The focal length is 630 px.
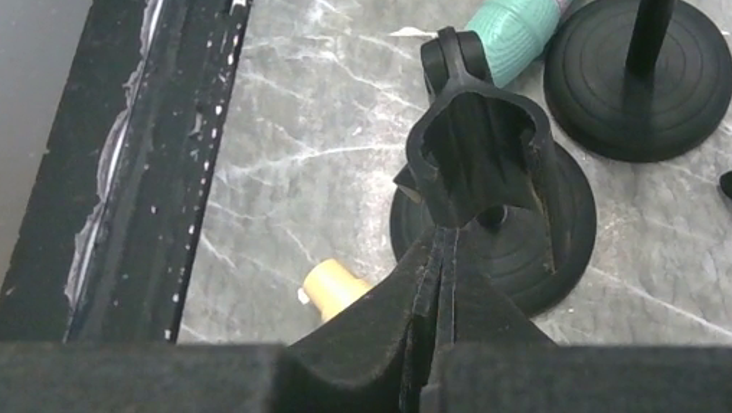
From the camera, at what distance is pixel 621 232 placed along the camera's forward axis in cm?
32.9

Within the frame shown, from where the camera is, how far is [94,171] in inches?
16.89

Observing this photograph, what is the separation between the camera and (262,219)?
0.392 meters

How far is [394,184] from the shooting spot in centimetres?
37.6

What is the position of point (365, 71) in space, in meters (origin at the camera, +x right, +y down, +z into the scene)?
(0.001, -0.087, 0.404)

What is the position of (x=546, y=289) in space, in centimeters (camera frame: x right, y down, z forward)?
(9.5, 4.4, 31.9)

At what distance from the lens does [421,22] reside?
0.405 metres

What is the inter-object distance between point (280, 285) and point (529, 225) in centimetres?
14.8

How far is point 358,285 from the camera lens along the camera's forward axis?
33.8cm

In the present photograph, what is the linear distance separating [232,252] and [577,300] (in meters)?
0.202

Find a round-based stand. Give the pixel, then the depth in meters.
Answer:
(480, 137), 0.175 meters

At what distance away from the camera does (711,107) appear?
1.056ft

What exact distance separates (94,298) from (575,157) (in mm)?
295

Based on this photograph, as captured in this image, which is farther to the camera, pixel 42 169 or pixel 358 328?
pixel 42 169

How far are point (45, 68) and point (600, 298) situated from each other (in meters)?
0.402

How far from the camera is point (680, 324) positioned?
30.7cm

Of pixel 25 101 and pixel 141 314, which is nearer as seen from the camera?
pixel 141 314
